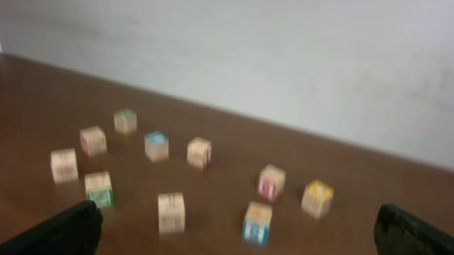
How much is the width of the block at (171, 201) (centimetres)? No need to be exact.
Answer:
3 centimetres
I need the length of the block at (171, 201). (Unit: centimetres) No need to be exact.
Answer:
5 centimetres
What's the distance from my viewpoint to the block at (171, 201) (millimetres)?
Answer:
355 millimetres
